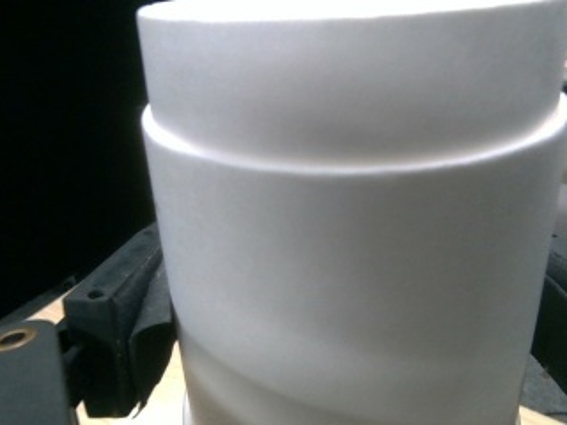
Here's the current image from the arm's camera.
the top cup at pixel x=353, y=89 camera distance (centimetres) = 4
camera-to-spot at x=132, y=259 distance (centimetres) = 8
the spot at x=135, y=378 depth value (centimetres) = 7
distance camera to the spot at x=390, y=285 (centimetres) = 5
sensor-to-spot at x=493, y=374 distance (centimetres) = 6
